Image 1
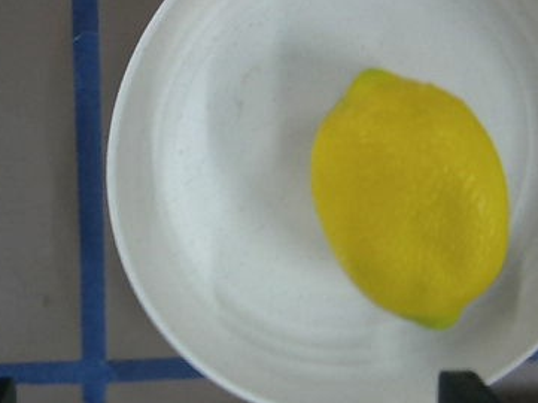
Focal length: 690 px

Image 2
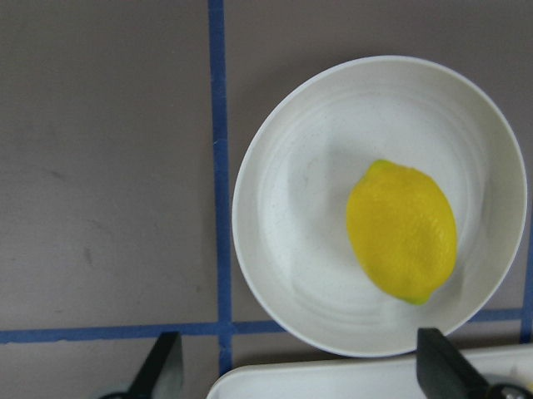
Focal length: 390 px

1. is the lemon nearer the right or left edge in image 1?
right
